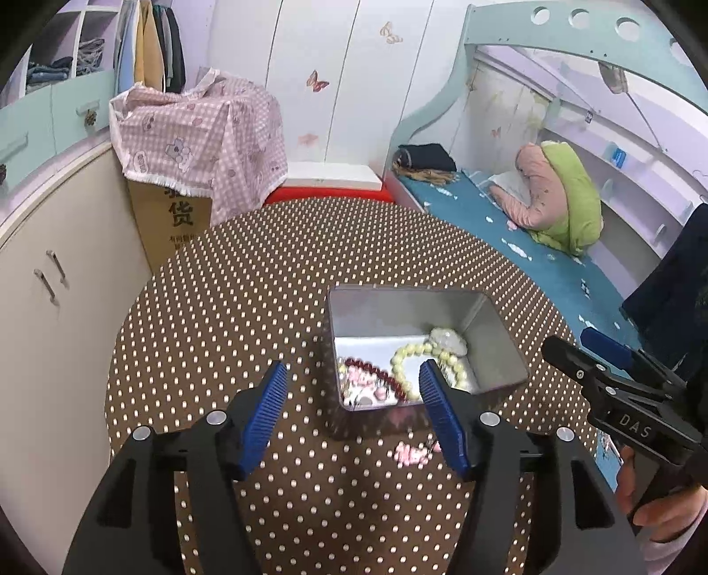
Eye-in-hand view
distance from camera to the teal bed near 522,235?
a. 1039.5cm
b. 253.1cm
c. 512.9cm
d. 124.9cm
d
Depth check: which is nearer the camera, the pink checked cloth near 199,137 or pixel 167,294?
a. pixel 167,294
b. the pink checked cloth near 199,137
a
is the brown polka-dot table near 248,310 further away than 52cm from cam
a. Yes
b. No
b
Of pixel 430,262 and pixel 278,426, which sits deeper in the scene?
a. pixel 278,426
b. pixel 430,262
b
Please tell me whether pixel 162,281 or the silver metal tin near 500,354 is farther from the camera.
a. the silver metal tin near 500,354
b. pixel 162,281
b
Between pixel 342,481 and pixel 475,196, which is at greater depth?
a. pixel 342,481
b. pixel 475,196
b
